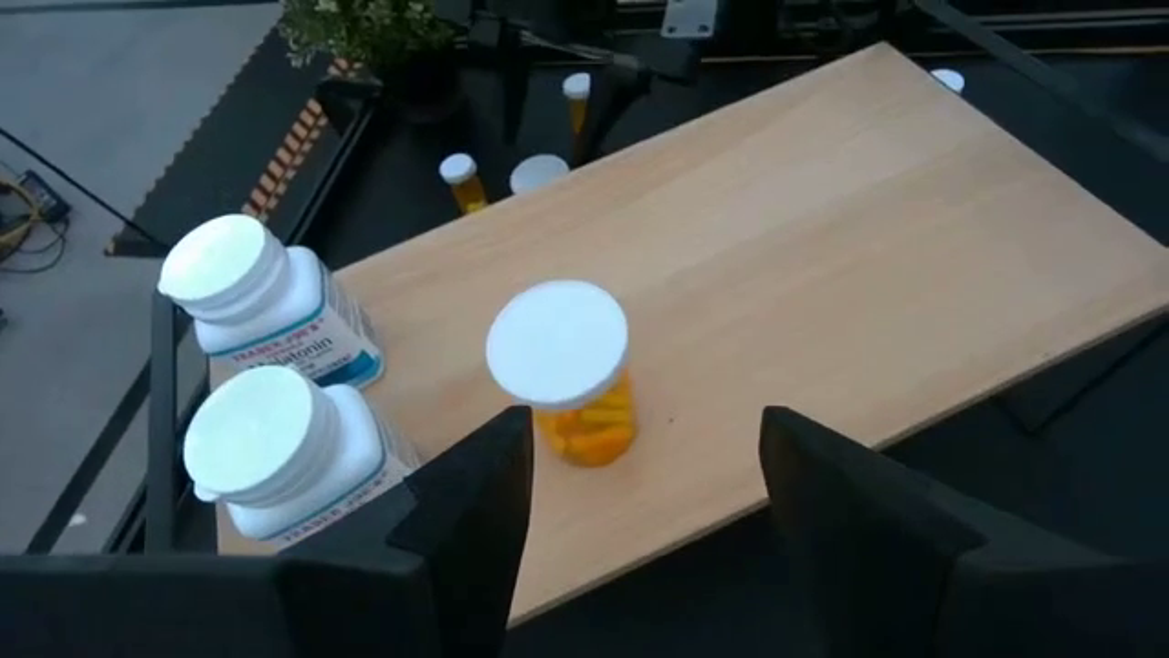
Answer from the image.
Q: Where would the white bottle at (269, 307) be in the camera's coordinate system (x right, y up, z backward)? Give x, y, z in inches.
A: -4.5, 0.4, -8.4
